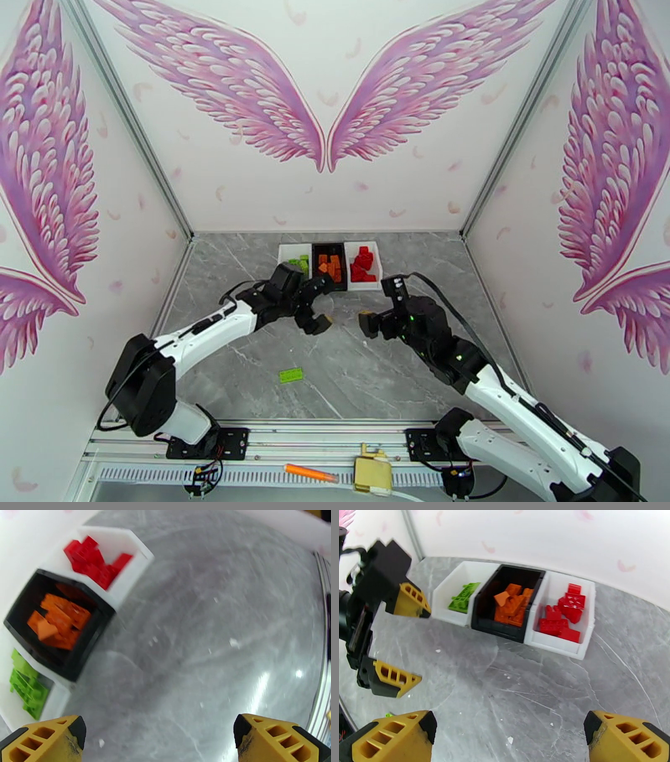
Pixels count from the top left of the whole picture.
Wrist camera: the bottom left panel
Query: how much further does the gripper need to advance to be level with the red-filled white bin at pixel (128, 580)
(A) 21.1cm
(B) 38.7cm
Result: A
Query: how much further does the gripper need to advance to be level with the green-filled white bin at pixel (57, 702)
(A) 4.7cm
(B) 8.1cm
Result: B
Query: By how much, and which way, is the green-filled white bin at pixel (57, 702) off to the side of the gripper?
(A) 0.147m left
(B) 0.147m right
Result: A
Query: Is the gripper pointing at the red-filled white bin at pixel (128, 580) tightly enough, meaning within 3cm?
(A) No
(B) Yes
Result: A
